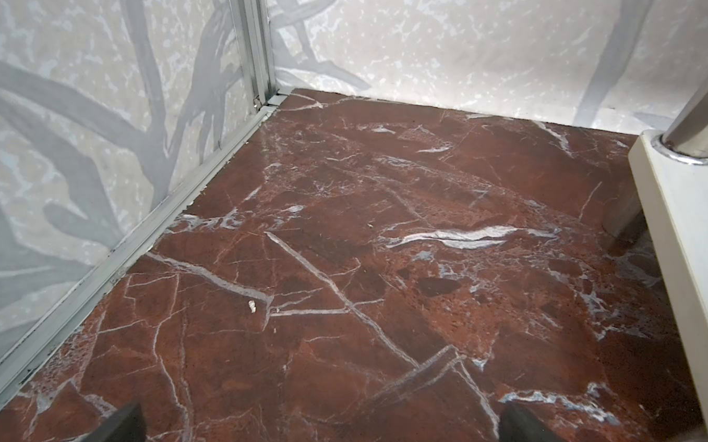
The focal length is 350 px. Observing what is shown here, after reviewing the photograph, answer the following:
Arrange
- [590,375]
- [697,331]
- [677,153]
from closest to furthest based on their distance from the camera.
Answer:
[697,331] → [590,375] → [677,153]

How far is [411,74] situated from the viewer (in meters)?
0.43

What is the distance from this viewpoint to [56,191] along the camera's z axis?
0.26m

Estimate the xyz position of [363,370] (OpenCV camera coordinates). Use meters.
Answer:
(0.005, 0.078, 0.195)

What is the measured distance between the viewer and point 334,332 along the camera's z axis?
21.2cm

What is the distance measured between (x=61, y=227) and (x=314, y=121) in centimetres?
25.0

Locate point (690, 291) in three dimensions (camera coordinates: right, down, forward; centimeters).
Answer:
(14.0, 2.8, 15.9)

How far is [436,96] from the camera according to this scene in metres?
0.44

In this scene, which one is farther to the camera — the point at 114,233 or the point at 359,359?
the point at 114,233

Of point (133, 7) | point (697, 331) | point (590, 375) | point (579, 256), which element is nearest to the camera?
point (697, 331)

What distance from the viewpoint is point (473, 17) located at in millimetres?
382

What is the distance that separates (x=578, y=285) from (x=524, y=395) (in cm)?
8.9

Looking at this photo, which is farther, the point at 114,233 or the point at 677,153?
the point at 114,233

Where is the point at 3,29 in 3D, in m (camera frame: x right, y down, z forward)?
(-0.225, -0.115, 0.209)

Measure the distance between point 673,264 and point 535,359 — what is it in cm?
7.7

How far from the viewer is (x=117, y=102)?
294 mm

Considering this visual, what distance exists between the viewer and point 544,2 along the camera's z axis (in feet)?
1.18

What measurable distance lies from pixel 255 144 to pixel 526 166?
25.7 cm

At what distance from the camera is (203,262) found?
24.5 centimetres

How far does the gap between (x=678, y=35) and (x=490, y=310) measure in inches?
12.68

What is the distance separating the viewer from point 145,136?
33.0 cm

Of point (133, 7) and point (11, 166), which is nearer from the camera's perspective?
point (11, 166)

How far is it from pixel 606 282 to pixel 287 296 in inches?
8.21
